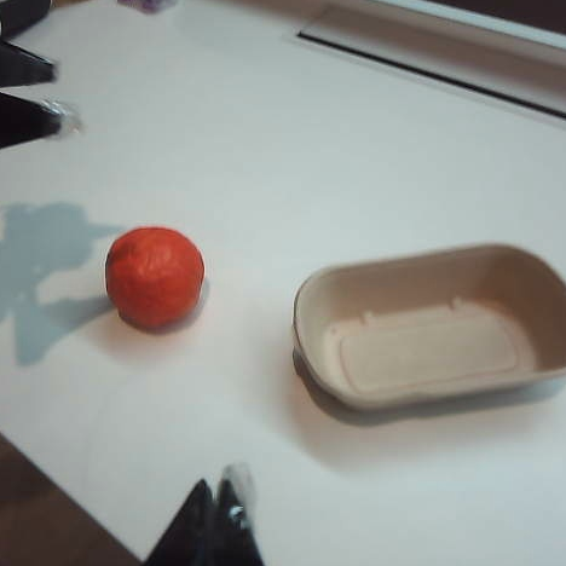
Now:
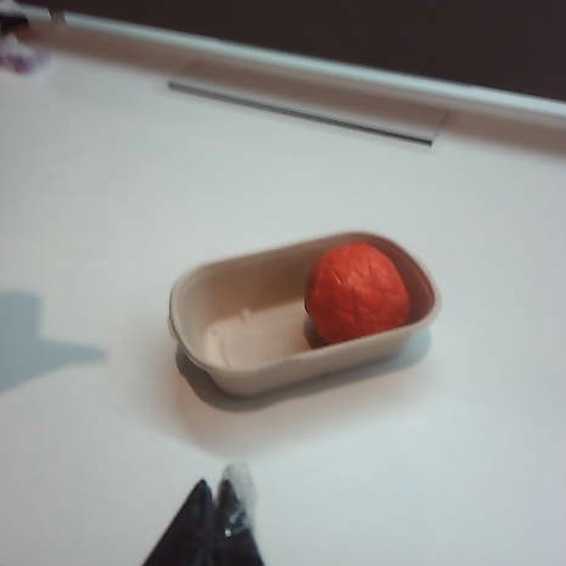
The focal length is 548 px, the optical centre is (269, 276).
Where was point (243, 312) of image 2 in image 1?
[366, 315]
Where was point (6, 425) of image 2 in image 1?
[132, 403]
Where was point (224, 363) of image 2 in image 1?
[342, 374]
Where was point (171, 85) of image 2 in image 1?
[302, 35]
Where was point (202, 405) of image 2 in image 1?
[317, 413]
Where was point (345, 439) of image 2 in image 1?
[463, 475]
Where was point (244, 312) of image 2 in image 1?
[367, 315]
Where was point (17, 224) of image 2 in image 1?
[145, 187]
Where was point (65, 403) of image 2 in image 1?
[186, 389]
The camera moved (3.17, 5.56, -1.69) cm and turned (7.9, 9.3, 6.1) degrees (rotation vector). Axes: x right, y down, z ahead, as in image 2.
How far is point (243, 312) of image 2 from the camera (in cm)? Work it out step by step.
Same point in image 1: (366, 315)
Lens distortion: small
Without the rotation = (366, 315) rotated by (-7.9, -9.3, -6.1) degrees = (285, 385)
Disparity in y = 385 - 312 = 73 px
Pixels from centre = 385 - 276 = 109 px
Depth = (focal length * move down - pixels from centre * move ahead) / disparity = (548 * 5.56 - 109 * (-1.69)) / 73 = (3046.88 - (-184.21)) / 73 = 3231.09 / 73 = 44.3 cm
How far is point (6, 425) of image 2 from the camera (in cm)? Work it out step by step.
Same point in image 1: (132, 403)
Lens distortion: small
Without the rotation = (132, 403) rotated by (-7.9, -9.3, -6.1) degrees = (44, 516)
Disparity in y = 516 - 425 = 91 px
Pixels from centre = 516 - 276 = 240 px
Depth = (focal length * move down - pixels from centre * move ahead) / disparity = (548 * 5.56 - 240 * (-1.69)) / 91 = (3046.88 - (-405.6)) / 91 = 3452.48 / 91 = 37.9 cm
